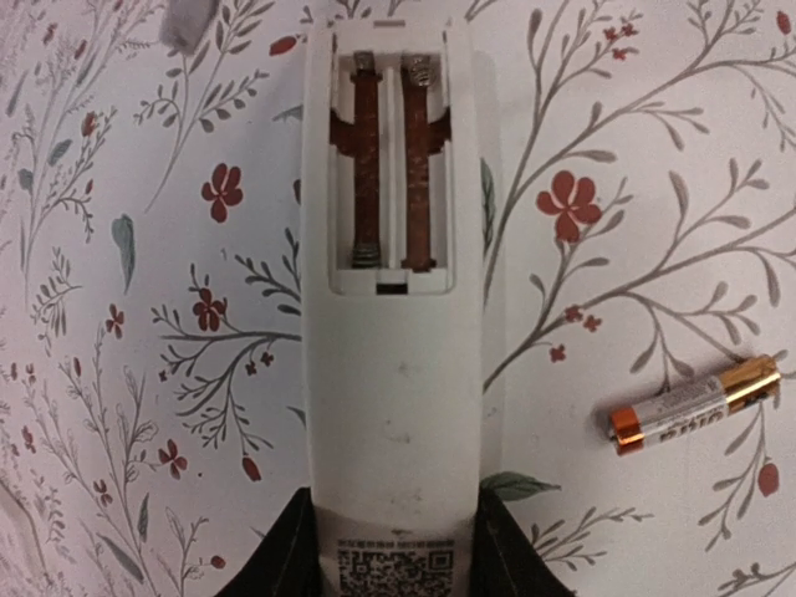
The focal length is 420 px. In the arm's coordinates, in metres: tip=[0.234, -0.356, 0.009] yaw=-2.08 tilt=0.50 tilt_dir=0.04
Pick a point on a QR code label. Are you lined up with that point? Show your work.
QR code label: at (377, 569)
Going straight down, the gripper lands at: (395, 507)
Gap right in the image ≈ 0.000 m
Gap up in the image ≈ -0.007 m
Image right, in the arm's axes = (cos(yaw), sin(yaw)) = (cos(-2.08), sin(-2.08)) = (-0.487, -0.873)
Image up, in the arm's axes = (-sin(yaw), cos(yaw)) = (0.873, -0.487)
Move = gap right × image right + gap up × image up = 0.000 × (-0.487, -0.873) + (-0.007) × (0.873, -0.487) = (-0.006, 0.003) m
New position = tip + move = (0.234, -0.356) + (-0.006, 0.003) = (0.228, -0.353) m
Length of the move = √((-0.006)² + 0.003²) = 0.007 m
Lined up (within 0.02 m)? 0.007 < 0.02, so yes
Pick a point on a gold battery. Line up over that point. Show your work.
Gold battery: at (705, 401)
Going straight down, the gripper lands at: (395, 507)
Gap right in the image ≈ 0.069 m
Gap up in the image ≈ 0.028 m
Image right, in the arm's axes = (cos(yaw), sin(yaw)) = (cos(-2.08), sin(-2.08)) = (-0.487, -0.873)
Image up, in the arm's axes = (-sin(yaw), cos(yaw)) = (0.873, -0.487)
Move = gap right × image right + gap up × image up = 0.069 × (-0.487, -0.873) + 0.028 × (0.873, -0.487) = (-0.009, -0.074) m
New position = tip + move = (0.234, -0.356) + (-0.009, -0.074) = (0.225, -0.430) m
Length of the move = √((-0.009)² + (-0.074)²) = 0.075 m
Lined up to begin with (within 0.02 m)? 0.075 ≥ 0.02, so no
